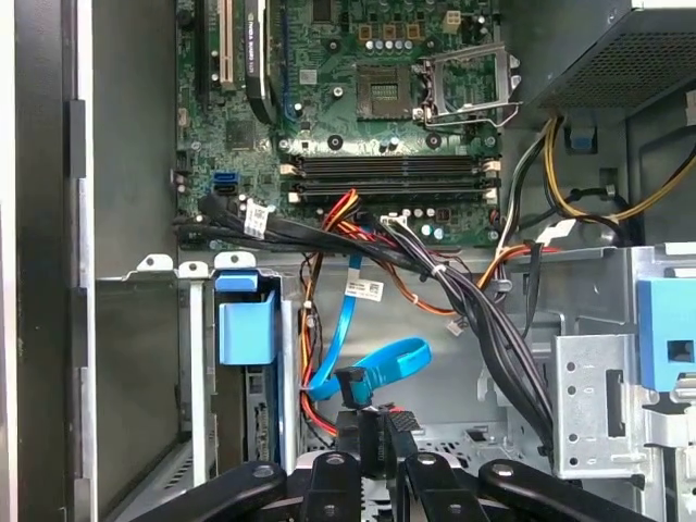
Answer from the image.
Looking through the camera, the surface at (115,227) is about 8.7 inches away.
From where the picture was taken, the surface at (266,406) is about 7.4 inches away.
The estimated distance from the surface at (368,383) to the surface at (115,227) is 5.9 inches.
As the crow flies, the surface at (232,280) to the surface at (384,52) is 9.4 inches.
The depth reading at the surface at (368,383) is 8.3 inches.
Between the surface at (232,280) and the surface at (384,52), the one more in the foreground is the surface at (232,280).
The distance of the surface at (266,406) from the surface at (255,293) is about 2.0 inches.
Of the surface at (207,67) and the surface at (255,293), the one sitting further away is the surface at (207,67).
